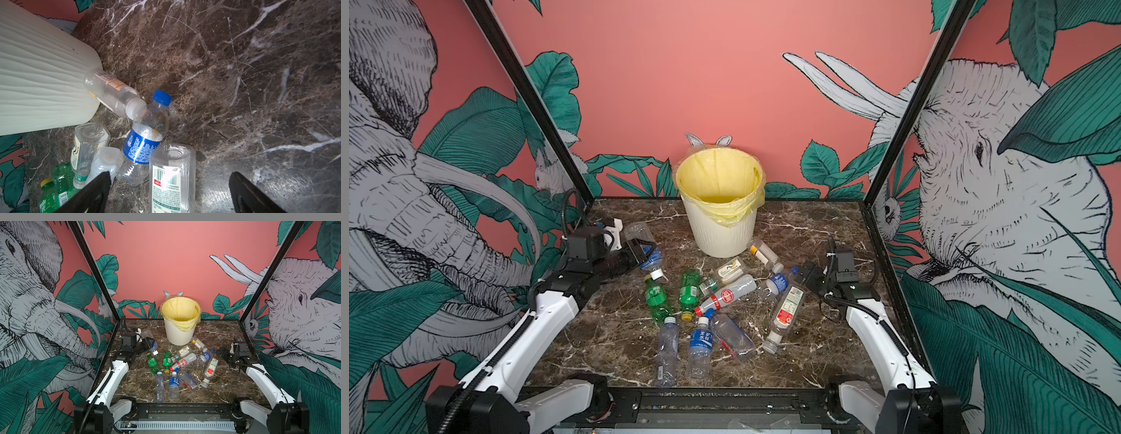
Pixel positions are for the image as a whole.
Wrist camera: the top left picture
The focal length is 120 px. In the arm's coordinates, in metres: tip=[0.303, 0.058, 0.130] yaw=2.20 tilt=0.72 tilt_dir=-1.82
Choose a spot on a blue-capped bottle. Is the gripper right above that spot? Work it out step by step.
Blue-capped bottle: pixel (145, 132)
Spot straight below the gripper: (201, 147)
Offset right in the picture ≈ -0.073 m
Offset up in the picture ≈ 0.024 m
Picture right, in the arm's axes = (cos(yaw), sin(yaw)) = (cos(2.20), sin(2.20)) = (-0.589, 0.808)
Picture up, in the arm's axes = (-sin(yaw), cos(yaw)) = (-0.808, -0.589)
Move = offset right × picture right + offset up × picture up = -0.073 × (-0.589, 0.808) + 0.024 × (-0.808, -0.589) = (0.024, -0.073) m
New position = tip + move = (0.303, 0.058) + (0.024, -0.073) = (0.327, -0.015) m
Length of the move = √(0.024² + (-0.073)²) = 0.077 m
Lined up (within 0.02 m)? 0.077 ≥ 0.02, so no
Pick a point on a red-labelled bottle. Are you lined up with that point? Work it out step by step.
Red-labelled bottle: pixel (172, 180)
Spot straight below the gripper: (201, 147)
Offset right in the picture ≈ -0.020 m
Offset up in the picture ≈ -0.025 m
Picture right, in the arm's axes = (cos(yaw), sin(yaw)) = (cos(2.20), sin(2.20)) = (-0.589, 0.808)
Picture up, in the arm's axes = (-sin(yaw), cos(yaw)) = (-0.808, -0.589)
Move = offset right × picture right + offset up × picture up = -0.020 × (-0.589, 0.808) + (-0.025) × (-0.808, -0.589) = (0.032, -0.001) m
New position = tip + move = (0.303, 0.058) + (0.032, -0.001) = (0.335, 0.057) m
Length of the move = √(0.032² + (-0.001)²) = 0.032 m
Lined up (within 0.02 m)? 0.032 ≥ 0.02, so no
